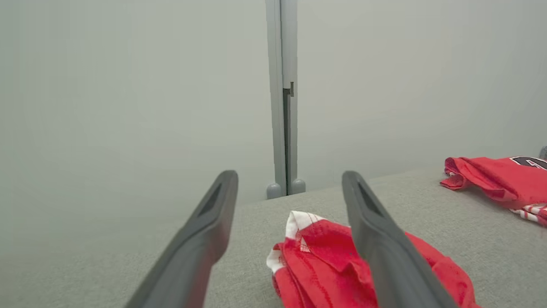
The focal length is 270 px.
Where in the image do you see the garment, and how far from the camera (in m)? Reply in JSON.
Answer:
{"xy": [326, 279], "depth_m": 0.200}

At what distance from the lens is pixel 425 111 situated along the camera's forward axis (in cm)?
77.1

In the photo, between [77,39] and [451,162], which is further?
[77,39]

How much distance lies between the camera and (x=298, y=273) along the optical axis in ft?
0.66

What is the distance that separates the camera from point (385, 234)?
72 millimetres

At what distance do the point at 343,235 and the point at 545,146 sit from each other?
125.9 centimetres

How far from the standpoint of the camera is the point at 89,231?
65.8 cm

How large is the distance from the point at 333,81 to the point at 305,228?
52.2 cm

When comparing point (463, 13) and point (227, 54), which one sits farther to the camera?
point (463, 13)

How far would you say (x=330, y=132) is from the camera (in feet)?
2.38

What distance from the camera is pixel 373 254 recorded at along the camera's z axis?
72 mm

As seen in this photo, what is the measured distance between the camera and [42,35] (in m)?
0.51

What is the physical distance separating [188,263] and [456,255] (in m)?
0.31

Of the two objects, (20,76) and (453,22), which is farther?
(453,22)

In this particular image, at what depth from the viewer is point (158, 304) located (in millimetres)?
59

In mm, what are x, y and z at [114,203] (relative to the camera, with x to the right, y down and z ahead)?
(-363, 114, 652)

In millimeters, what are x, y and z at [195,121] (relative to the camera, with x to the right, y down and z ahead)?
(-173, -73, 629)

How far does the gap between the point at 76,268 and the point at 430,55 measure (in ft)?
2.81
